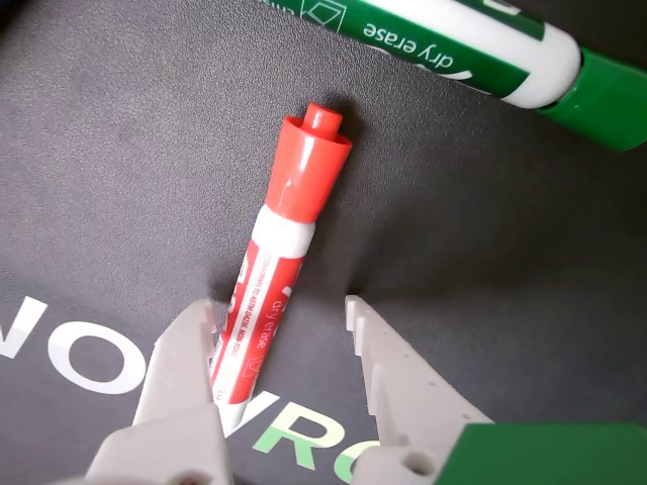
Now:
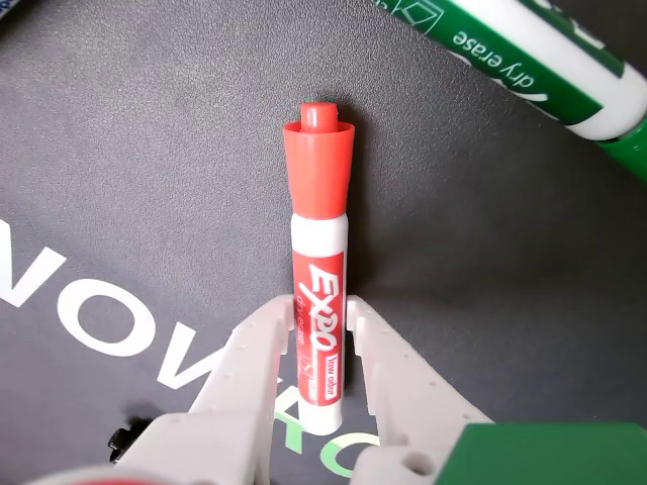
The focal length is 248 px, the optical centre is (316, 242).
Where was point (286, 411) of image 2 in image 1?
[290, 428]
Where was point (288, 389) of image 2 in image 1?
[288, 405]
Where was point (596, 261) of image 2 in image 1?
[576, 230]
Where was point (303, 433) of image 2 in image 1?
[311, 449]
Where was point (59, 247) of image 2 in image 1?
[38, 294]
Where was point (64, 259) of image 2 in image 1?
[45, 305]
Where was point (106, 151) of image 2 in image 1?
[64, 194]
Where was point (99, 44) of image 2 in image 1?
[39, 95]
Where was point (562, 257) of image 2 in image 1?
[539, 231]
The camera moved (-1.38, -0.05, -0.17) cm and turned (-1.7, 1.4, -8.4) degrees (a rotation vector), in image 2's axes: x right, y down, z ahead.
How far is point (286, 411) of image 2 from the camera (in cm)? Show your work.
Same point in image 1: (290, 428)
Lens distortion: small
Corrected for the turn = (290, 428) rotated by (1.7, -1.4, 8.4) degrees = (259, 411)
Parallax in x = 259 - 286 = -27 px
Pixels from centre = 259 - 316 = -57 px
Depth = (focal length * move right - pixels from centre * move ahead) / parallax = (248 * (-1.38) - (-57) * (-0.17)) / (-27) = (-342.24 - 9.69) / (-27) = -351.93 / (-27) = 13.0 cm
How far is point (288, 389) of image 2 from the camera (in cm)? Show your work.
Same point in image 1: (288, 405)
Lens distortion: small
Corrected for the turn = (288, 405) rotated by (1.7, -1.4, 8.4) degrees = (260, 389)
Parallax in x = 260 - 288 = -28 px
Pixels from centre = 260 - 316 = -56 px
Depth = (focal length * move right - pixels from centre * move ahead) / parallax = (248 * (-1.38) - (-56) * (-0.17)) / (-28) = (-342.24 - 9.52) / (-28) = -351.76 / (-28) = 12.6 cm
